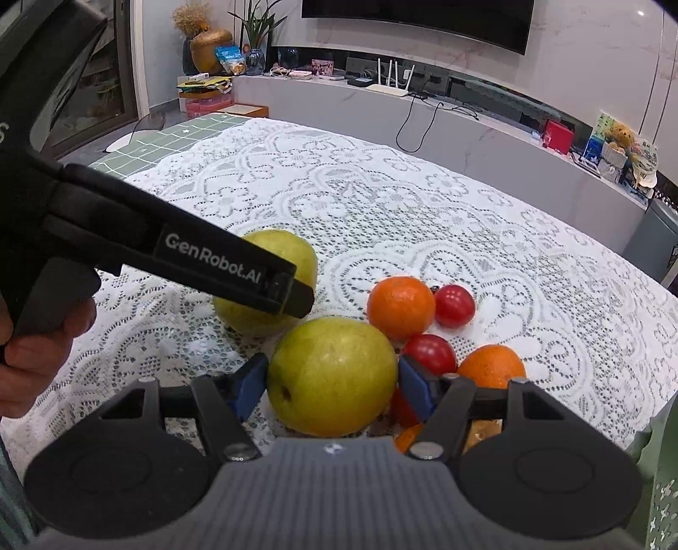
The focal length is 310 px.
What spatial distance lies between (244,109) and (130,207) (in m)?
1.95

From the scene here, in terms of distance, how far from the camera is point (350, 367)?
0.12 metres

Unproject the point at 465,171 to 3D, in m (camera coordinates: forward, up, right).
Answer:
(1.333, 0.531, 0.619)

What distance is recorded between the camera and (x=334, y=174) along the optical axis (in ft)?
1.24

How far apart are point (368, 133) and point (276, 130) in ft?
3.73

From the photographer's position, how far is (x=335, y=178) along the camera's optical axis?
368 millimetres

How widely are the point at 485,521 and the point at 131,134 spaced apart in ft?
5.15

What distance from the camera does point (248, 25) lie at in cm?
147.0

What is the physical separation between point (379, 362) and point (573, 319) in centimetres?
23.4

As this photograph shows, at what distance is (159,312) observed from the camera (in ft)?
0.69

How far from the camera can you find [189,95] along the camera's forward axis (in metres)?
1.67

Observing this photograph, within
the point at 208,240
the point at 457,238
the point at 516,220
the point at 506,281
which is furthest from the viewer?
the point at 516,220

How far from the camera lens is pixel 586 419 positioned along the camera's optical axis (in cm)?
16.4

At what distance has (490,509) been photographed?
0.04 m

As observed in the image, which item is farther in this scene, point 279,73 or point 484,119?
point 279,73

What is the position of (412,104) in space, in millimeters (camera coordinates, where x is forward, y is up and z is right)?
(1271, 835, 366)

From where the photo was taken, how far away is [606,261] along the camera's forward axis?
0.31 metres

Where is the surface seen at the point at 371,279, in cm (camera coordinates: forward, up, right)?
(25.1, 0.4, 3.0)

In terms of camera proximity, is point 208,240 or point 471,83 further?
point 471,83

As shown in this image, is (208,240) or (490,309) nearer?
(208,240)

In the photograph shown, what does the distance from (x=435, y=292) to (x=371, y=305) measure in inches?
2.17

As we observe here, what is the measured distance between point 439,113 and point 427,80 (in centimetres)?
31.1

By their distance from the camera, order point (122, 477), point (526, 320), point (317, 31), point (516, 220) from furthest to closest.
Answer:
point (317, 31) → point (516, 220) → point (526, 320) → point (122, 477)
